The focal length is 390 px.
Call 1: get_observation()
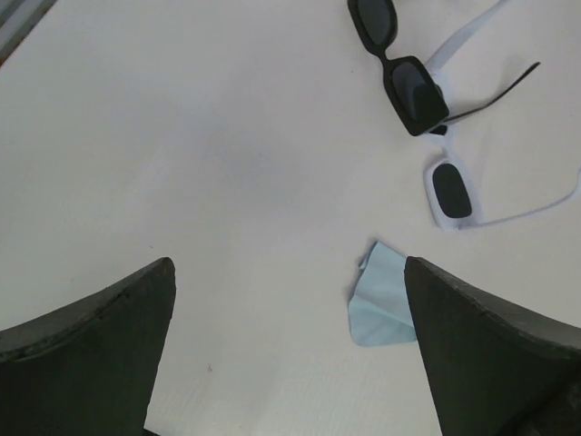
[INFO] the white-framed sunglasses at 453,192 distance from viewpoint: 0.34 meters.
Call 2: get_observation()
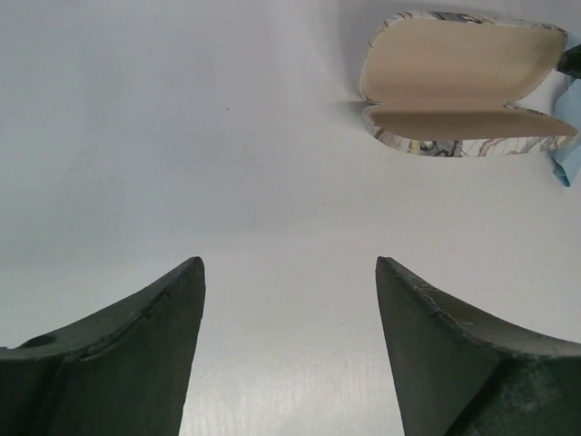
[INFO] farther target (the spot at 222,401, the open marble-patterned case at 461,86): The open marble-patterned case at 461,86.
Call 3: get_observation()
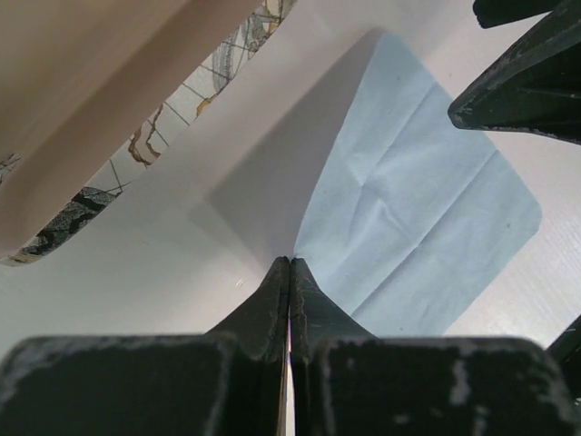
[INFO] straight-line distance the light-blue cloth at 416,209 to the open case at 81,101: 0.16 meters.
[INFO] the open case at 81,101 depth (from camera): 0.16 meters.
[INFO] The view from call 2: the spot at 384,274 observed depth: 0.14 meters.
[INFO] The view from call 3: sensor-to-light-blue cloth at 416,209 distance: 0.20 meters.
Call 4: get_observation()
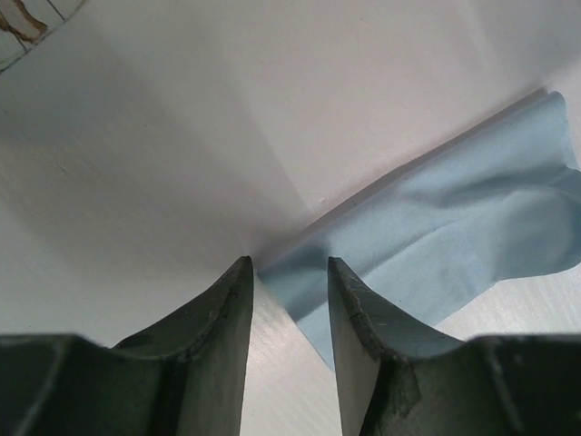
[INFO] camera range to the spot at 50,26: 0.09 meters.
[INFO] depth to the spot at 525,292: 0.17 meters.
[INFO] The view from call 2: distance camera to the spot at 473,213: 0.30 meters.
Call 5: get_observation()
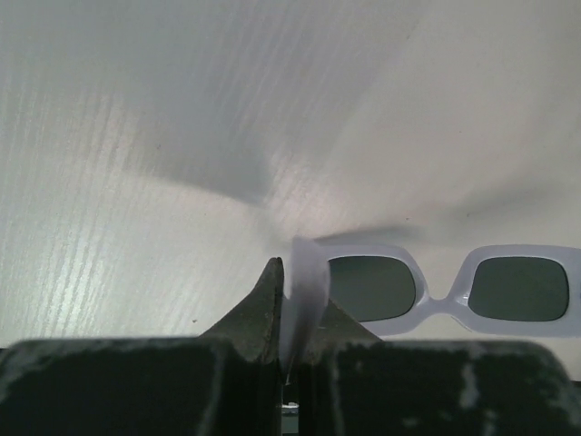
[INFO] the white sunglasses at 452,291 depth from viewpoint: 0.19 meters.
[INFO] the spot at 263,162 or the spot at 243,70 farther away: The spot at 263,162.
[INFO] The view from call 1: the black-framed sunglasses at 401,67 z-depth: 0.32 meters.
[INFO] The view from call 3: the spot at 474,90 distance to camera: 0.14 meters.
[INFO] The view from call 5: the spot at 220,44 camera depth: 0.12 meters.
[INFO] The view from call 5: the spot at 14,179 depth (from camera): 0.13 meters.
